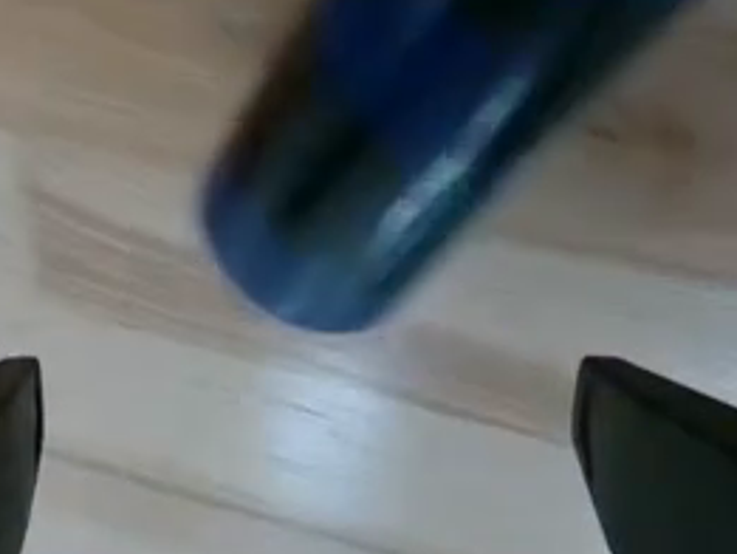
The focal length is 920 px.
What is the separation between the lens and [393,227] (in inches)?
4.39

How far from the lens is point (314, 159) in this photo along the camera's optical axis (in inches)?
4.31

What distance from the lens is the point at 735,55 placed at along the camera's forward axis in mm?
119

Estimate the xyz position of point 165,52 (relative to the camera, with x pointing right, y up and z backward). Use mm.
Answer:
(-31, 34, -134)

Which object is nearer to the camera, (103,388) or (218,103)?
(218,103)

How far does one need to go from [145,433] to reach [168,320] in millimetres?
40

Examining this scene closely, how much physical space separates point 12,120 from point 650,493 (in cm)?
11.4

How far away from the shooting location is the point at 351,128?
0.10 m

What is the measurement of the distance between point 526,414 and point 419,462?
27 mm

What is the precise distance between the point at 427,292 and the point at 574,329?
2.4 centimetres

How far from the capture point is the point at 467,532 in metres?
0.20

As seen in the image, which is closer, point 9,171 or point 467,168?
point 467,168

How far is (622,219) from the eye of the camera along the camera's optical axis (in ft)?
0.46

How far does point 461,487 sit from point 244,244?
9.0cm

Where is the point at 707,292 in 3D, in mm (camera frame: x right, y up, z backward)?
(49, -2, -145)

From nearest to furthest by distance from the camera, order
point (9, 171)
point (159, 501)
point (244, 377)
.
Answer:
point (9, 171) < point (244, 377) < point (159, 501)

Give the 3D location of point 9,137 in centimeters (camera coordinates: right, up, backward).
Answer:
(-6.3, 2.4, -15.2)

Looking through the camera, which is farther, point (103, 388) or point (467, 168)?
point (103, 388)

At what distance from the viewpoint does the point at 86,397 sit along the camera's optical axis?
19.9cm

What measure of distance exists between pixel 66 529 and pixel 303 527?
73 mm

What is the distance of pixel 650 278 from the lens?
14.5 cm

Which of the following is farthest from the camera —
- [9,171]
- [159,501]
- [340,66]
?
[159,501]

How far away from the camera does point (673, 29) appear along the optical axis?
119mm
